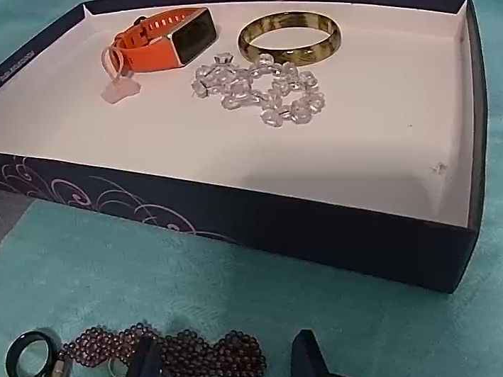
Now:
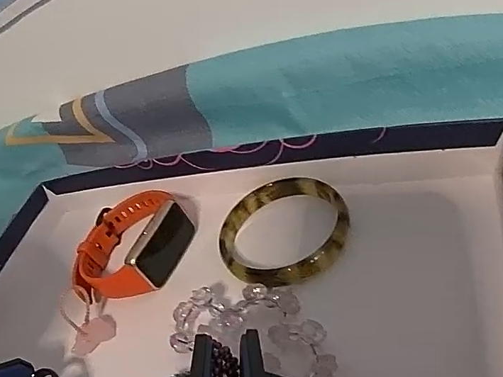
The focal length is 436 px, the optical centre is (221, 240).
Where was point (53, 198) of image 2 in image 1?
[89, 16]
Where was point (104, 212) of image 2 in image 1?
[141, 19]
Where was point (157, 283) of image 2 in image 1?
[182, 61]
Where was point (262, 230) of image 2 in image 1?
[271, 40]
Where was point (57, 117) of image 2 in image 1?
out of view
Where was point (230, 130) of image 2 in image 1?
out of view
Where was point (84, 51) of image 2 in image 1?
out of view
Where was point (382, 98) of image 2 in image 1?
out of view
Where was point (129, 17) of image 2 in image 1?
out of view
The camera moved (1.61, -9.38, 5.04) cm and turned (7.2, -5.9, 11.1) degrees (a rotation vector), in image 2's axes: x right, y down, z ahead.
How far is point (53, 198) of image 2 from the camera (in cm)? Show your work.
Match in image 1: (89, 16)
Lens distortion: too large to triangulate
Depth ≈ 30.2 cm
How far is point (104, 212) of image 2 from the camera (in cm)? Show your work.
Match in image 1: (141, 19)
Lens distortion: too large to triangulate
Depth ≈ 25.1 cm
